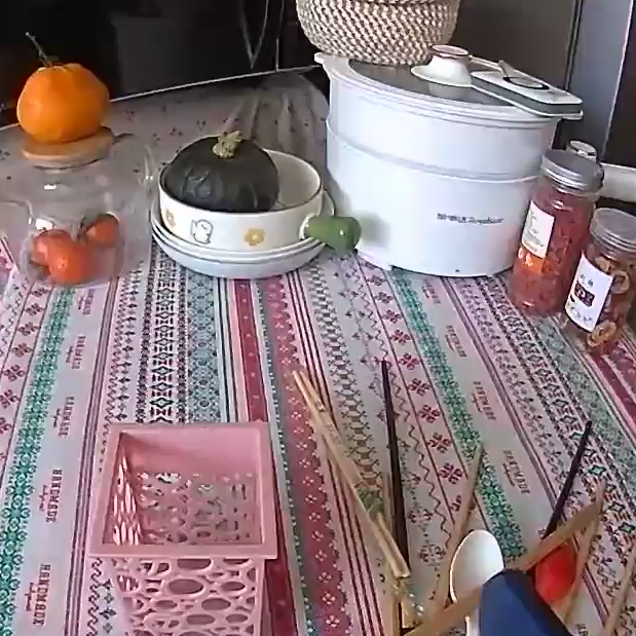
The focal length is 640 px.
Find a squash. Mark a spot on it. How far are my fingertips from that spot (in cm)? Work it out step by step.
Where the fingertips would meet: at (224, 568), depth ≈ 13.1 cm
Squash: at (223, 175), depth ≈ 52.3 cm
Forward = object depth - fingertip depth = 52.3 - 13.1 = 39.2 cm
Right of the fingertips ≈ -0.1 cm
Down from the fingertips ≈ -23.2 cm
Distance = √(forward² + right² + down²) = √(39.2² + (-0.1)² + (-23.2)²) = 45.6 cm
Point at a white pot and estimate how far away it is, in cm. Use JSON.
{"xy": [434, 165], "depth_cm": 48.4}
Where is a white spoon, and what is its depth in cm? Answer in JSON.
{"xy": [480, 559], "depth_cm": 34.2}
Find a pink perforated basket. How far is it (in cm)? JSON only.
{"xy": [183, 513], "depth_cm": 34.2}
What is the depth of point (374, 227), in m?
0.56
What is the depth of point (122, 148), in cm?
56.7
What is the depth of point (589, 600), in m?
0.33
